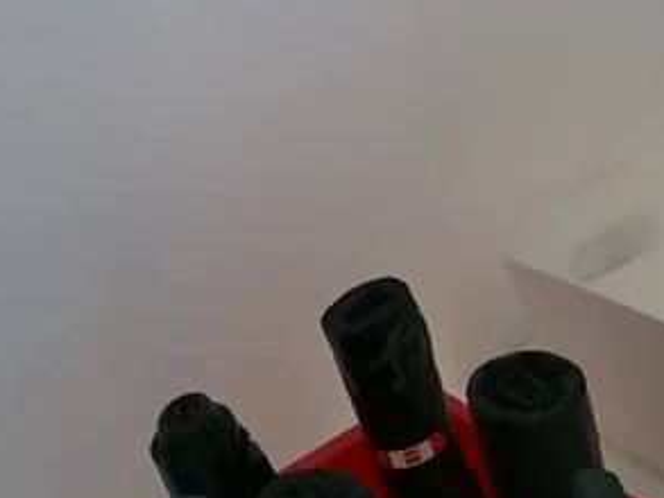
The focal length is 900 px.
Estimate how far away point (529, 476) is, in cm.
30.8
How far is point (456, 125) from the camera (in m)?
0.598
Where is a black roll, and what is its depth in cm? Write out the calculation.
Pixel: (375, 324)
Edges: (374, 448), (447, 419)
Size in the image = √((447 − 374)² + (448 − 419)²) = 79 px
True size ≈ 3.7 cm
Distance from the camera = focal length × true size ÷ size in the image = 900 × 3.7 ÷ 79 = 42.2 cm
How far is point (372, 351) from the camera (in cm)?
39.3
